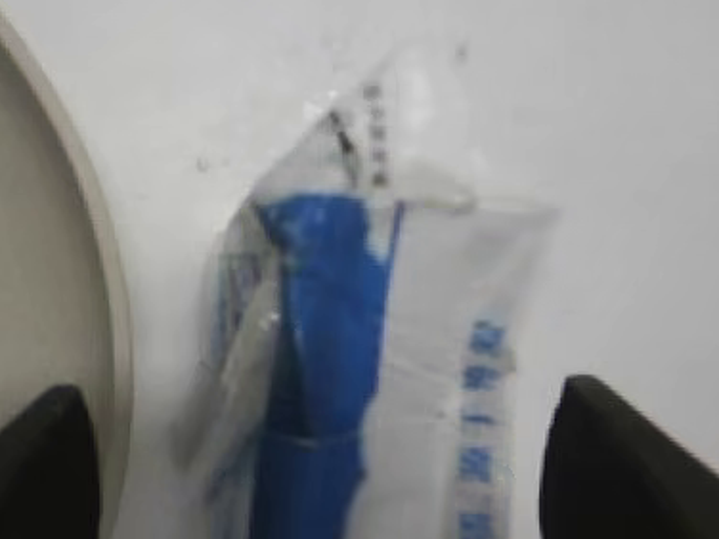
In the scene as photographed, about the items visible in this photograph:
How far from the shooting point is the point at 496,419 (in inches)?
7.41

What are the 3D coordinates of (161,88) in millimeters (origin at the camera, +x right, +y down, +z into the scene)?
(-40, -36, 188)

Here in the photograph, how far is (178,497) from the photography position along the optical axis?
18.2cm

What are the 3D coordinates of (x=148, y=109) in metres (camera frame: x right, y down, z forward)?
(-0.042, -0.032, 0.187)

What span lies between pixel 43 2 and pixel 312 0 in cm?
5.4

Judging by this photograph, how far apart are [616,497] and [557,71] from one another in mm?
120

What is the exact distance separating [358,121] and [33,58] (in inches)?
2.55

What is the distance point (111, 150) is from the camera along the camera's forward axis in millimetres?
186

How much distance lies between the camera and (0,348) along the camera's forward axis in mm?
177

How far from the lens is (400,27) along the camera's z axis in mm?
195

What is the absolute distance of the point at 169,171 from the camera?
18.7 cm

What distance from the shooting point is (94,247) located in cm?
17.8

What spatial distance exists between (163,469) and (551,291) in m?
0.086

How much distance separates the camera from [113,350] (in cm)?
17.8

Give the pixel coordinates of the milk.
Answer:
(362, 474)
